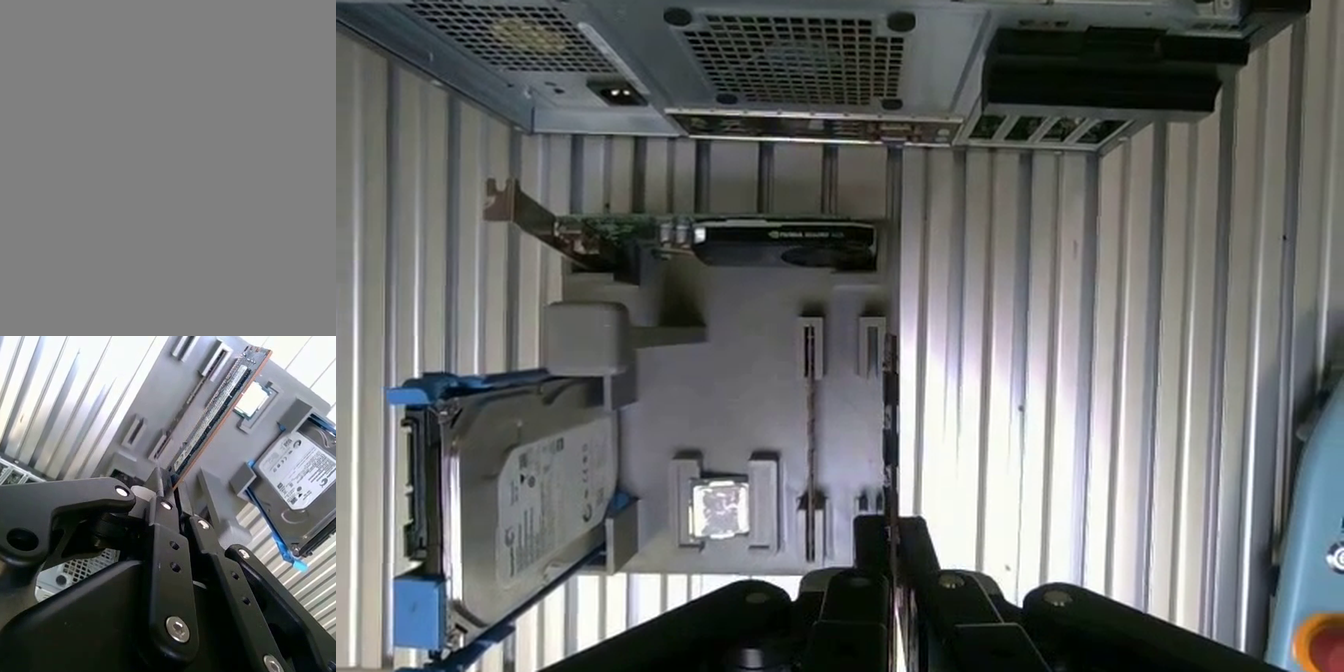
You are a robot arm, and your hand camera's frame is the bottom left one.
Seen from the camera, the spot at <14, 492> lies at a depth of 7.8 centimetres.
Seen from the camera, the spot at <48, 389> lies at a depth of 32.8 centimetres.
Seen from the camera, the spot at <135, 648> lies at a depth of 6.3 centimetres.
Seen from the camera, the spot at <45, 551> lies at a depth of 6.7 centimetres.
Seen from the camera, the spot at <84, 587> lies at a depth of 7.1 centimetres.
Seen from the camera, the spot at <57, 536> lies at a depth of 9.1 centimetres.
